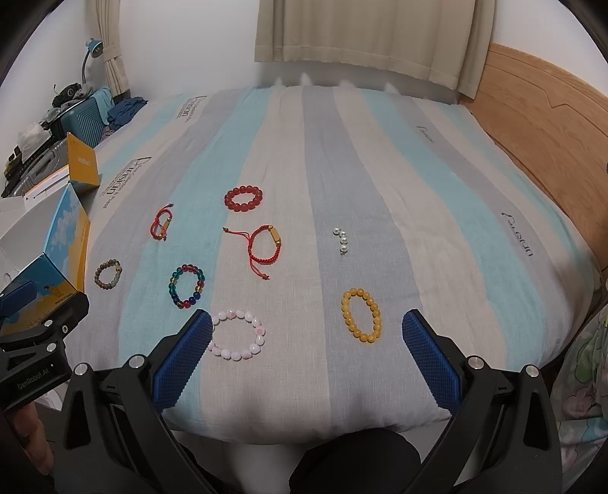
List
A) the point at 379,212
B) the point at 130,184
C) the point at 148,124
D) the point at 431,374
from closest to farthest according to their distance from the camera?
the point at 431,374 < the point at 379,212 < the point at 130,184 < the point at 148,124

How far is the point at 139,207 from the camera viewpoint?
40.2 cm

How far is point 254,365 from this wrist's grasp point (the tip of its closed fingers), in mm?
163

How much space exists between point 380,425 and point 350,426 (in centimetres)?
3.7

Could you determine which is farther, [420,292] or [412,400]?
[420,292]

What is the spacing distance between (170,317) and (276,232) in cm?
20.5

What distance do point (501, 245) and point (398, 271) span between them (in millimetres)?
286

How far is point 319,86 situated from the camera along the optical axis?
101.8 centimetres

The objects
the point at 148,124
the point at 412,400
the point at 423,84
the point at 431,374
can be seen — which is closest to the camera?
the point at 431,374

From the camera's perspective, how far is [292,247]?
355mm

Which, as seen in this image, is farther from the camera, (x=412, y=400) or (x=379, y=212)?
(x=379, y=212)

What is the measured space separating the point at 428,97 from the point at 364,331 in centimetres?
145.2

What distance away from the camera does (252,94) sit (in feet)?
3.063

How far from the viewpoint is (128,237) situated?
34.5 centimetres

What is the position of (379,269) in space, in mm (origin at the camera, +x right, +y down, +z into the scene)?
(103, 33, 339)

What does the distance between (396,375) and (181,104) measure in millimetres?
1302

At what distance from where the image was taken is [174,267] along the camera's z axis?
0.316 meters

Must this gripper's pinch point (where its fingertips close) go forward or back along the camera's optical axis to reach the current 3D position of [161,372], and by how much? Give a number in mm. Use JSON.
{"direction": "back", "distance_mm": 70}

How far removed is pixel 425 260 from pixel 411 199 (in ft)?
0.550

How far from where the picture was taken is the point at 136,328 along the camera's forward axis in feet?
0.803

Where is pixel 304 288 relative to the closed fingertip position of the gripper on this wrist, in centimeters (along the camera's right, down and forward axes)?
(-0.8, 1.9, 18.1)

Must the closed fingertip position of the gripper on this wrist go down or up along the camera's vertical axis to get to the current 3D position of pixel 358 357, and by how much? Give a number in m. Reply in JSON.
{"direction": "down", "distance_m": 0.095}

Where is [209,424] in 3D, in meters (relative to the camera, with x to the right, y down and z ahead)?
(-0.114, 0.200, 0.191)

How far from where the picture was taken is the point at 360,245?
0.367 meters

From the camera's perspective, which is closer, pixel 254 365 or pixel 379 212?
pixel 254 365

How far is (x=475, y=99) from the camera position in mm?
899

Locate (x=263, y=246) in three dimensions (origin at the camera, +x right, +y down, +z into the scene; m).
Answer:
(-0.071, -0.001, 0.350)
